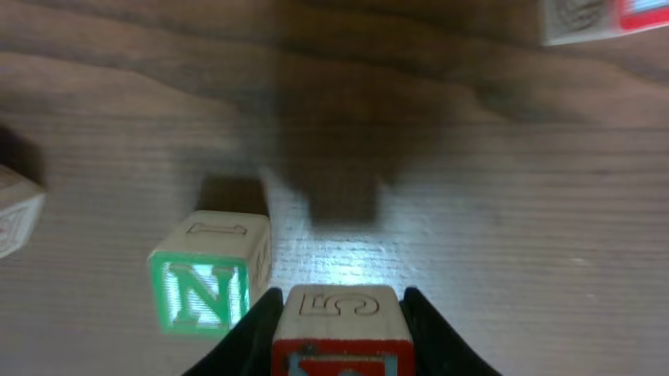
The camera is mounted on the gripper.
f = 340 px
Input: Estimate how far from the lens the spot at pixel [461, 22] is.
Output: 10.4cm
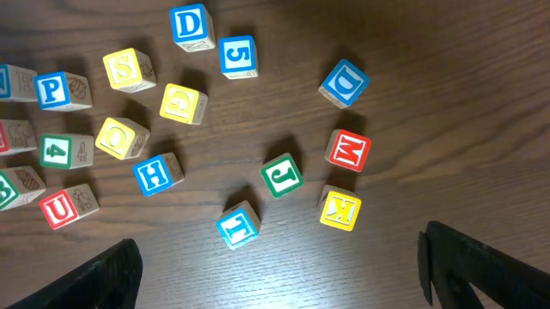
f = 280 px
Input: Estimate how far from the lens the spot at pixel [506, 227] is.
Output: 27.0cm
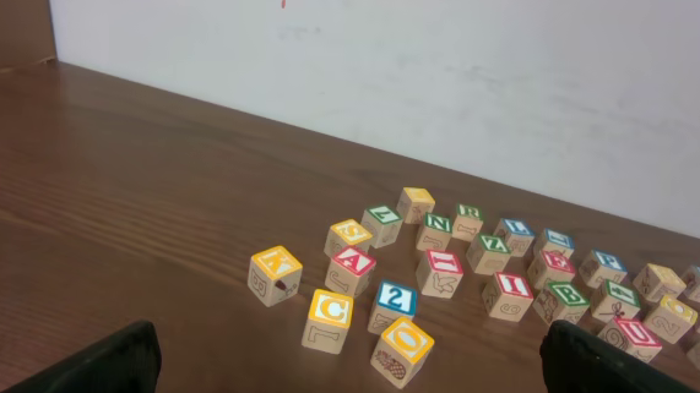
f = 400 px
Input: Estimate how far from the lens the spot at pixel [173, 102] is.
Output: 59.5cm
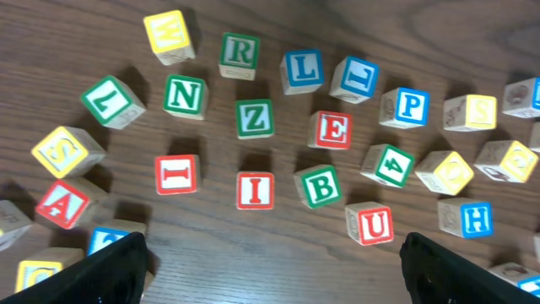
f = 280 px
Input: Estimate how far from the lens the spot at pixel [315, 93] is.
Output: 26.3cm
